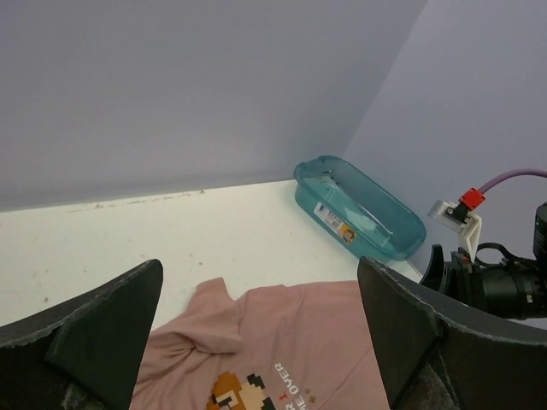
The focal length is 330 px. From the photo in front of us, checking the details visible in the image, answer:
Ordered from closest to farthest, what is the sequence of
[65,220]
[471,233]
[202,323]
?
[471,233], [202,323], [65,220]

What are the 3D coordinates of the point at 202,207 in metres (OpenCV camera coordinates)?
(-0.177, -0.002, 0.775)

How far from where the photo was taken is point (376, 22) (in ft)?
2.561

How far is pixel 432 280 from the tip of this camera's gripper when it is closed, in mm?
345

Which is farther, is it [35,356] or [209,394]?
[209,394]

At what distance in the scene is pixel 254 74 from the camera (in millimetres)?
696

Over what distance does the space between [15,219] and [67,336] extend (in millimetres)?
656

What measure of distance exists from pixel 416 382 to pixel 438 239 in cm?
89.4

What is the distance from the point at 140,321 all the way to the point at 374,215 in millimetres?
938

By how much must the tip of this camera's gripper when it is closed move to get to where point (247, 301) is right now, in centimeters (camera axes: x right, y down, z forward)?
(-5.1, 15.2, 47.5)

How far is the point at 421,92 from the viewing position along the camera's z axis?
0.875m

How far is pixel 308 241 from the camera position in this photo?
2.674ft

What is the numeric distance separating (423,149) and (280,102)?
40.9cm

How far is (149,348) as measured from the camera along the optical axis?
1.574 feet

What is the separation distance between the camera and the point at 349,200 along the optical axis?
1.030 m

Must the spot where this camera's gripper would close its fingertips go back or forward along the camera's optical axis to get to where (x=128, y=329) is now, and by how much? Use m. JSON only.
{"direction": "back", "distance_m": 0.035}

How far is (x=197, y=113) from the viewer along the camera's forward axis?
685 mm

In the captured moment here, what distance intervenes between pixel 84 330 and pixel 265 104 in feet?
2.414

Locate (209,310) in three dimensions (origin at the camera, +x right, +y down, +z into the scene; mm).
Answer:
(-117, 173, 559)

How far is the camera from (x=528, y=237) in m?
0.735

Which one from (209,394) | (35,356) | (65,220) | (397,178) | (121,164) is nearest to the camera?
(35,356)

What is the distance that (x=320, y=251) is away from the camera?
2.632 feet

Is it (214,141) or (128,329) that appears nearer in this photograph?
(128,329)

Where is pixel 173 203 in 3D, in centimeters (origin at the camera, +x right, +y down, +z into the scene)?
(-23.8, -0.9, 75.2)

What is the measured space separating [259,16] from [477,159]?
593 millimetres

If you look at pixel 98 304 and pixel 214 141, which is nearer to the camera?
pixel 98 304

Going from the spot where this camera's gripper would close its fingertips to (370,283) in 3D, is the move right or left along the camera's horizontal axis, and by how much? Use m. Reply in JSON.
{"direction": "right", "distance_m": 0.045}
